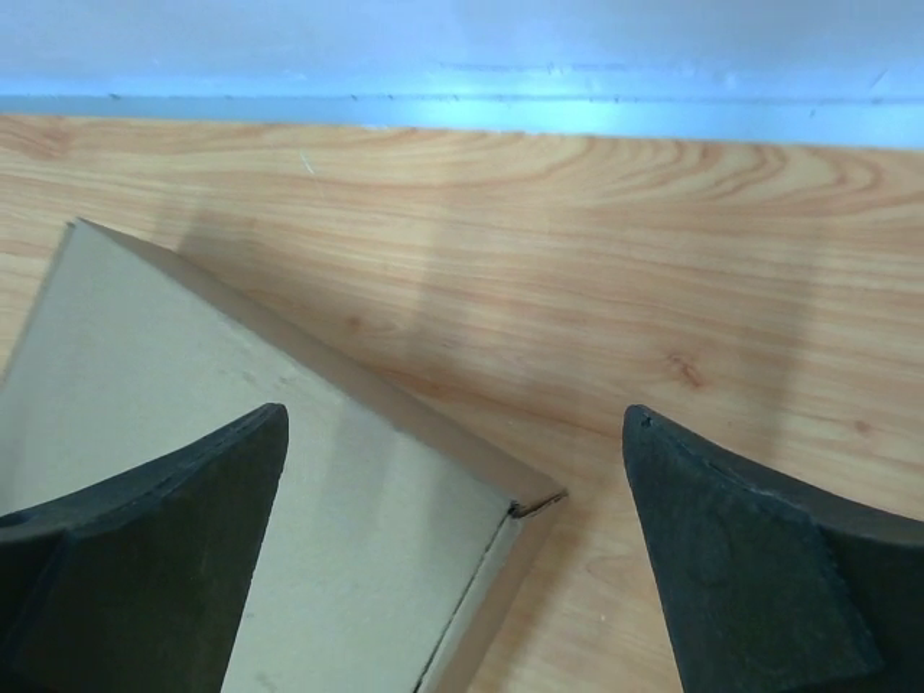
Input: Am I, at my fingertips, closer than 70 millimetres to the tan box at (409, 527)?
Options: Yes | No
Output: Yes
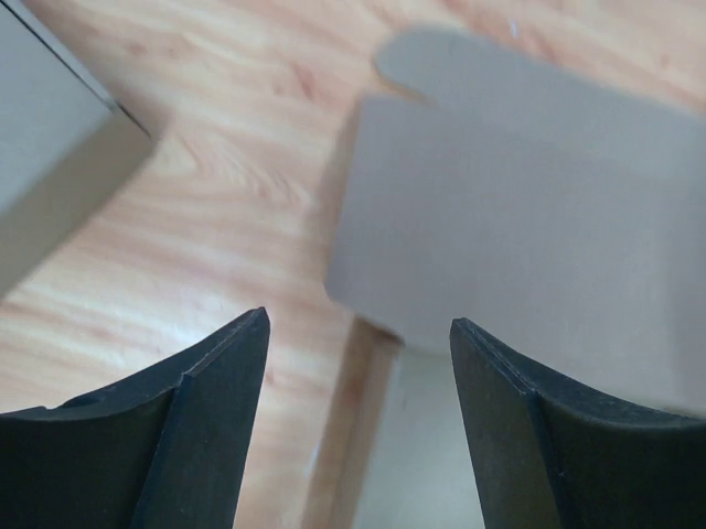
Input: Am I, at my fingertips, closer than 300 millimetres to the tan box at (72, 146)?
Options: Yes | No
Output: Yes
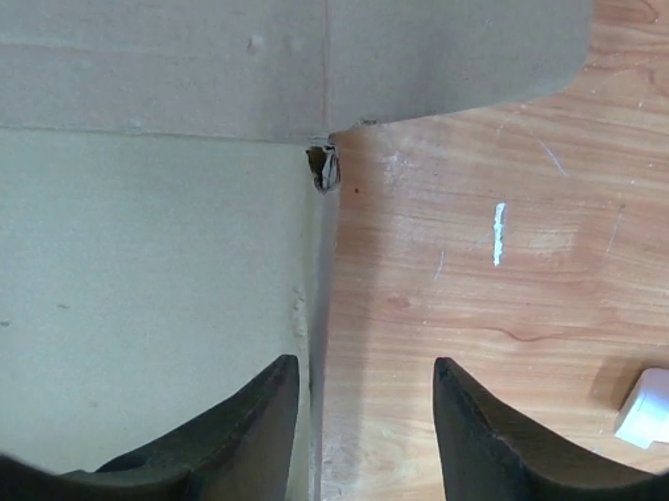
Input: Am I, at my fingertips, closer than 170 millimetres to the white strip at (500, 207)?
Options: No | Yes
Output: Yes
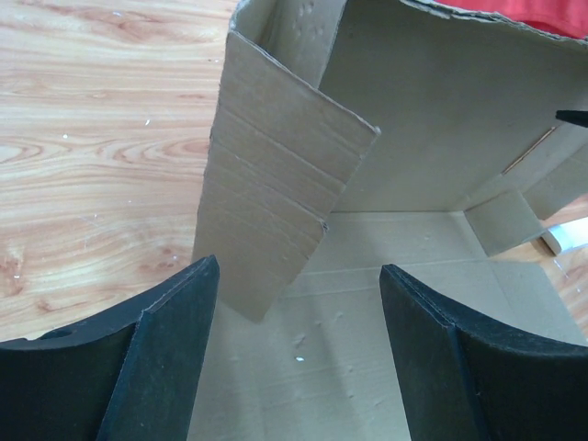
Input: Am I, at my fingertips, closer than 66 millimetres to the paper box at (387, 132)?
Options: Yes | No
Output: No
